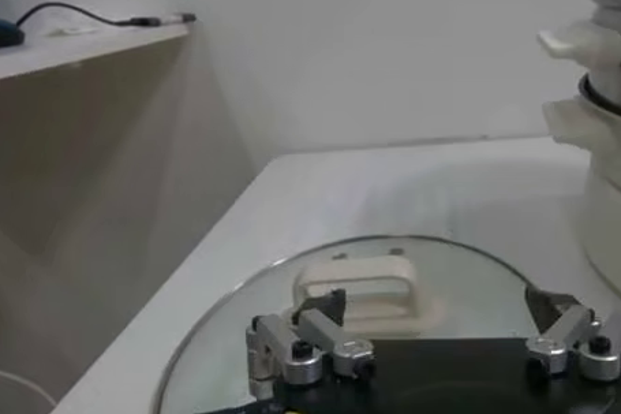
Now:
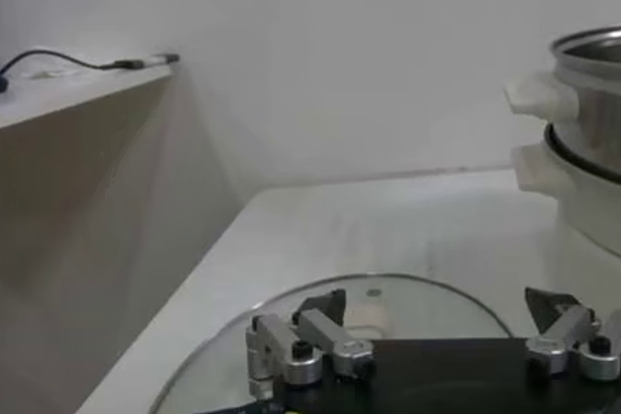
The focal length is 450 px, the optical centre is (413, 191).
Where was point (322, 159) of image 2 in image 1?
[340, 124]
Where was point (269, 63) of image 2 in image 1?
[287, 23]
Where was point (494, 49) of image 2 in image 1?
[520, 10]
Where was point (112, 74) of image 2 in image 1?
[128, 31]
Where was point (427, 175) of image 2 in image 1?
[447, 142]
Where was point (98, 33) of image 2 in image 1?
out of view
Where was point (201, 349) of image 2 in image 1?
[220, 304]
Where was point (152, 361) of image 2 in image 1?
[171, 314]
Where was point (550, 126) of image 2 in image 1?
[586, 79]
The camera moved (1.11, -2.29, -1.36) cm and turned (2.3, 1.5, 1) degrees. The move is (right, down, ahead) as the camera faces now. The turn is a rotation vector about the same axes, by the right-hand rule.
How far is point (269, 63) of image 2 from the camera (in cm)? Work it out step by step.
In image 1: (287, 23)
Lens distortion: small
With the camera's turn undone = (287, 23) rotated by (-2.3, -1.5, -1) degrees = (273, 44)
Parallax in y = 44 - 63 = -19 px
Pixels from centre = 44 - 191 = -147 px
Depth = (focal length * move down - pixels from centre * move ahead) / parallax = (450 * (-2.29) - (-147) * (-1.36)) / (-19) = (-1030.5 - 199.92) / (-19) = -1230.42 / (-19) = 64.8 cm
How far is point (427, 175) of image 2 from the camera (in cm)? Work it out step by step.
In image 1: (447, 142)
Lens distortion: small
With the camera's turn undone = (447, 142) rotated by (-2.3, -1.5, -1) degrees = (434, 160)
Parallax in y = 160 - 175 = -15 px
Pixels from centre = 160 - 191 = -31 px
Depth = (focal length * move down - pixels from centre * move ahead) / parallax = (450 * (-2.29) - (-31) * (-1.36)) / (-15) = (-1030.5 - 42.16) / (-15) = -1072.66 / (-15) = 71.5 cm
